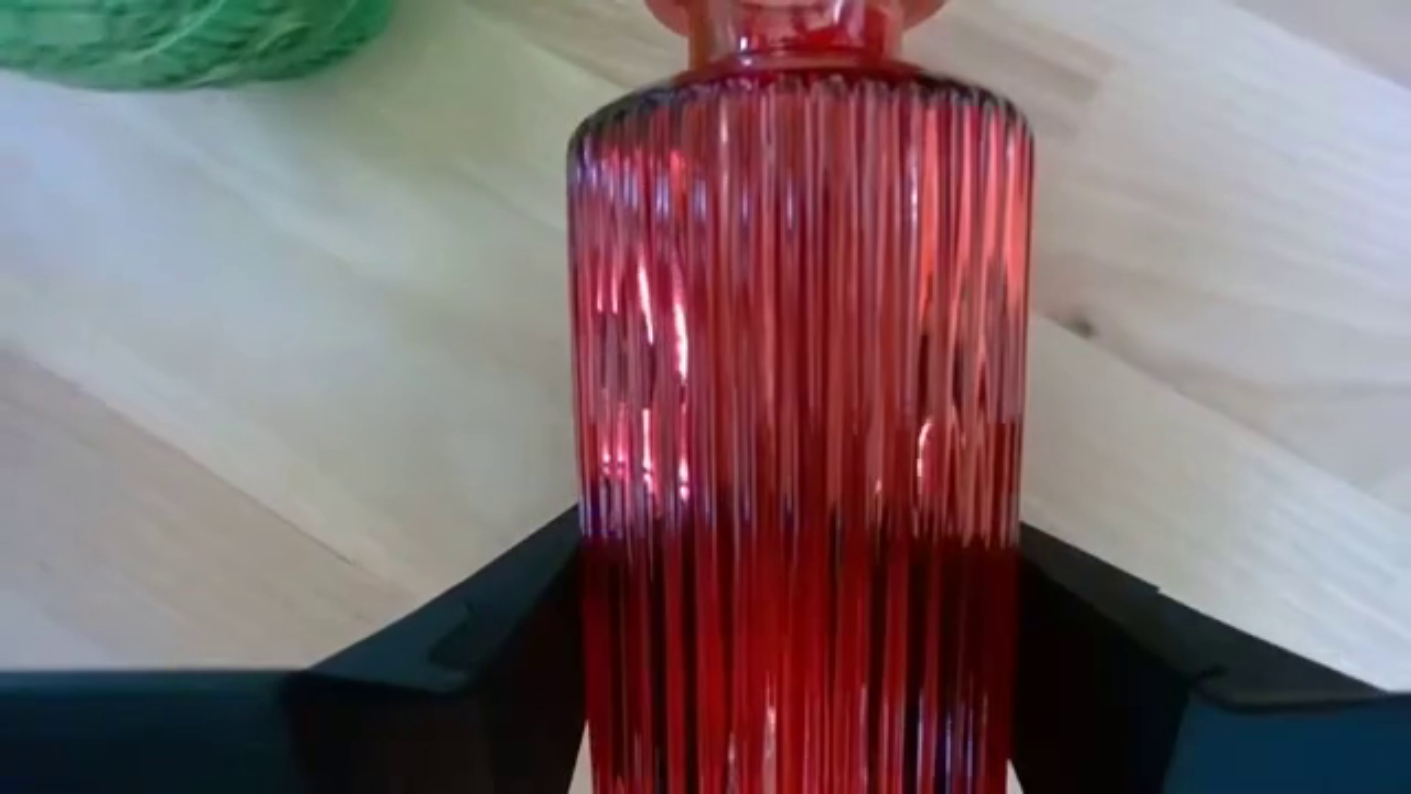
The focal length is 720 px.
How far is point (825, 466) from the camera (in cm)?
6.7
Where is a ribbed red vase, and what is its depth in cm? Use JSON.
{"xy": [801, 184], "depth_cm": 6.5}
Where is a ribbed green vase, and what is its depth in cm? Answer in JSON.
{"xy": [159, 54], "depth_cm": 8.9}
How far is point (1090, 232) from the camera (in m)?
0.099
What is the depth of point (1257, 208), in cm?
9.5
